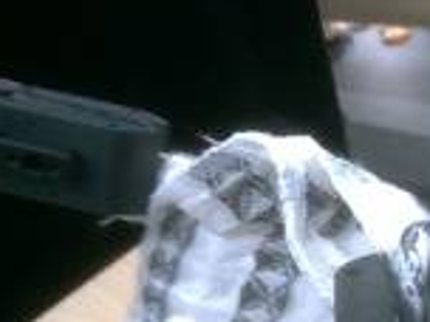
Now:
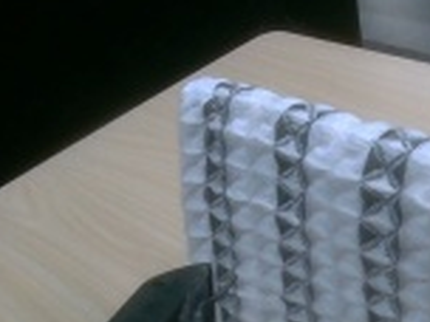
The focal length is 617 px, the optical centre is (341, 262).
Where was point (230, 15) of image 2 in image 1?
[212, 118]
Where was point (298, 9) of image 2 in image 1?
[280, 107]
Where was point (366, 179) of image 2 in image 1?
out of view
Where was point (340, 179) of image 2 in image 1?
out of view
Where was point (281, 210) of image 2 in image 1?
out of view
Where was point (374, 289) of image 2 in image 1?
out of view
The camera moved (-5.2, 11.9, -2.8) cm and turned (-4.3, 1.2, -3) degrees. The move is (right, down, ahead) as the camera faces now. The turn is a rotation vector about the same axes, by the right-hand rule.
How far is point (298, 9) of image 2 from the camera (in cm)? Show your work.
Match in image 1: (280, 107)
Lens distortion: small
With the camera's turn undone = (280, 107) rotated by (4.3, -1.2, 3) degrees = (275, 53)
Disparity in y = 53 - 9 = 44 px
Pixels from centre = 53 - 262 = -209 px
Depth = (focal length * move down - pixels from centre * move ahead) / disparity = (617 * 11.9 - (-209) * (-2.8)) / 44 = (7342.3 - 585.2) / 44 = 6757.1 / 44 = 153.6 cm
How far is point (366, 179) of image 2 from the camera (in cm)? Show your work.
Match in image 1: out of view, so can't triangulate
Depth by eye: about 16.3 cm
